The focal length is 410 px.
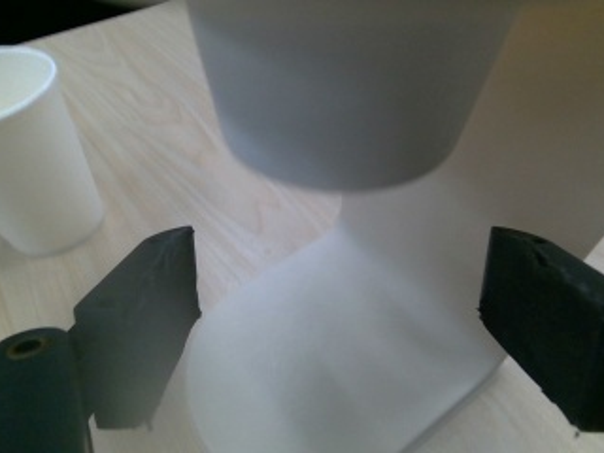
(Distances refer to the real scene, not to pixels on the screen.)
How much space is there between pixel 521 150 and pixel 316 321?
0.11 m

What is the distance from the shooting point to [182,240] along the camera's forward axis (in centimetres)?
8.8

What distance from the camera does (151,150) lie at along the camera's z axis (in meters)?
0.30

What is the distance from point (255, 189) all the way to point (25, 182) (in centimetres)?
12.4

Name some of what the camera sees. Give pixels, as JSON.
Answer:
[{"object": "lowest cup", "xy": [338, 93]}]

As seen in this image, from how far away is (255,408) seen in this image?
0.542ft

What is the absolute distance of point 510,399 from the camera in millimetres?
173

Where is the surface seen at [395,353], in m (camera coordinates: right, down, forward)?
(0.041, 0.055, 0.178)

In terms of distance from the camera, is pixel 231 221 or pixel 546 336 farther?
pixel 231 221

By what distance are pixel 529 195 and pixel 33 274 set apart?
24.0 centimetres

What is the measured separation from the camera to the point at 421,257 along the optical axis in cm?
17.8

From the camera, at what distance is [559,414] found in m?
0.17

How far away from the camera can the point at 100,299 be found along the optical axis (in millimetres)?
67

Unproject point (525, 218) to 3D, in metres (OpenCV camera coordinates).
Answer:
(0.068, -0.003, 0.123)

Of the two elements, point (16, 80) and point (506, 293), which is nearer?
point (506, 293)

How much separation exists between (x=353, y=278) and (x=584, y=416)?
140mm

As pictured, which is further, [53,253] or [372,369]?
[53,253]

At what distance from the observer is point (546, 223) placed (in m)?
0.12
